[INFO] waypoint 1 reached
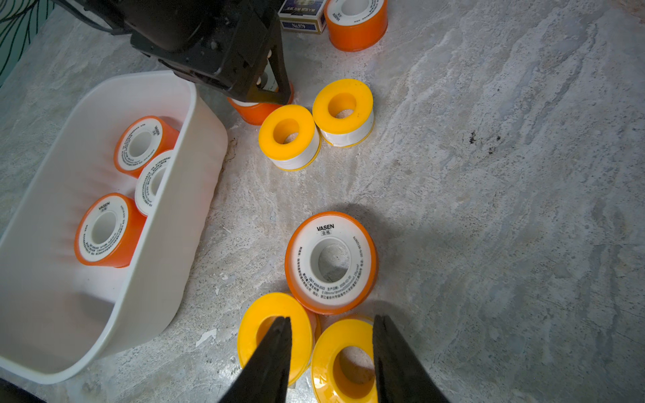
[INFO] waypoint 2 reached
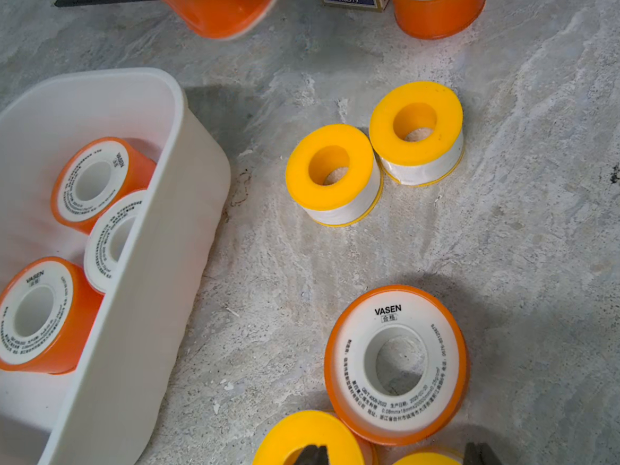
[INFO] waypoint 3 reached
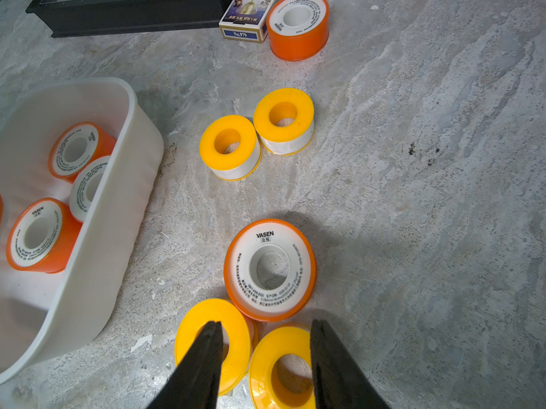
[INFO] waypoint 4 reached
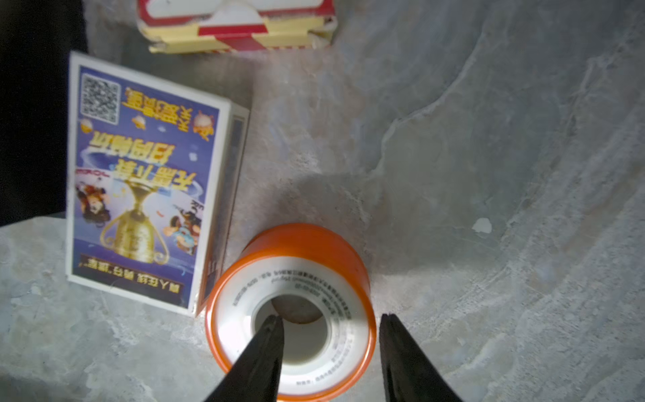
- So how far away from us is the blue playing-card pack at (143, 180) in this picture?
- 0.092 meters.
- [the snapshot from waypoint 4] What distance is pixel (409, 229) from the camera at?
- 0.110 meters.
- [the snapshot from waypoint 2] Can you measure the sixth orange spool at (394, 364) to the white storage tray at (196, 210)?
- 0.150 meters.
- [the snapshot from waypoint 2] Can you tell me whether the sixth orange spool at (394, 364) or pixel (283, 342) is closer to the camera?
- The sixth orange spool at (394, 364).
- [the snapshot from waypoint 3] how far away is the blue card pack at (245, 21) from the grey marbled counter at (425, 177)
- 0.255 meters.
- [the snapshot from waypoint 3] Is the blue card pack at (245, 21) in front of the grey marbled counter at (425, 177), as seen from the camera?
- No.
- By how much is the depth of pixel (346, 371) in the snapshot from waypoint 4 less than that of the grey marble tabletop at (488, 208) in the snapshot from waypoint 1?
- 0.074 meters.
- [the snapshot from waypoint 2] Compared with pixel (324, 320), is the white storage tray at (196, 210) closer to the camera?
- No.
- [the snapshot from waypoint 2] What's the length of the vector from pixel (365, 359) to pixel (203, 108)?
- 0.242 meters.
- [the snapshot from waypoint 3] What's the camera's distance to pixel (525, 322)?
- 0.155 meters.
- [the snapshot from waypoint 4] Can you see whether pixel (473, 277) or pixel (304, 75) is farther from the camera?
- Pixel (473, 277).
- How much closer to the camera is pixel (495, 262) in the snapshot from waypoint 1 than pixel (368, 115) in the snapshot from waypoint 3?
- 0.062 meters.
